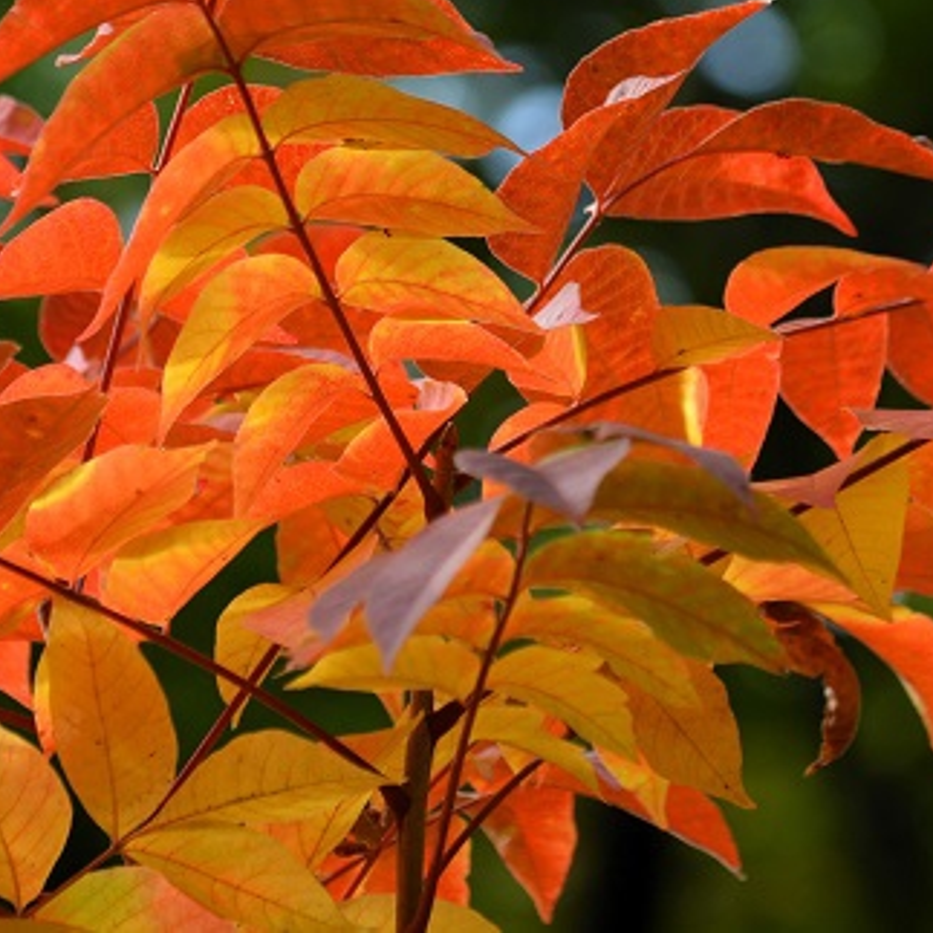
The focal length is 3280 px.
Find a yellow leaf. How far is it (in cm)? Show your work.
Pixel: (108, 717)
Edges: (76, 605), (137, 821)
Size in pixels = √((137 − 76)² + (821 − 605)²) = 224 px
Actual size ≈ 4.6 cm
Depth = focal length × actual size / size in pixels = 3280 × 4.6 / 224 = 67.4 cm
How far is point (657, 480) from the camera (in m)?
0.597
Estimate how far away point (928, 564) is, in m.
0.784
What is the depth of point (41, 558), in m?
0.689
